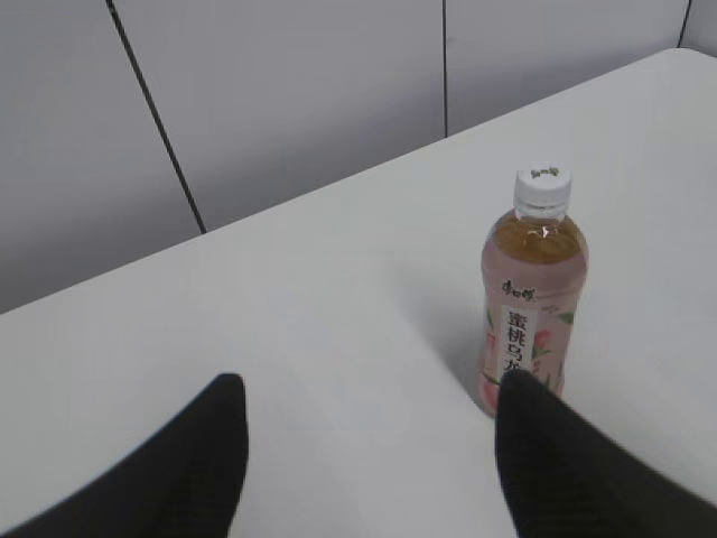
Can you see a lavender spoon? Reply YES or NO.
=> NO
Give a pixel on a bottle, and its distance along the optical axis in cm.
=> x=533, y=298, 33.5cm
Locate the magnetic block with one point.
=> No magnetic block in view, so I can't say.
